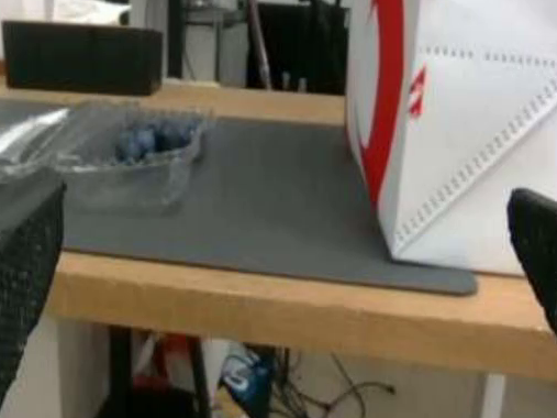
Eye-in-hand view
### Which object has the greater depth, the spot at pixel <154, 409> or the spot at pixel <315, 293>?
(A) the spot at pixel <315, 293> (B) the spot at pixel <154, 409>
B

### is the bag at <546, 22> closer than 49 centimetres to the camera
(A) Yes (B) No
A

### How far away from the viewer does the spot at pixel <412, 397> sit?
(A) 174.8 centimetres (B) 296.4 centimetres
A

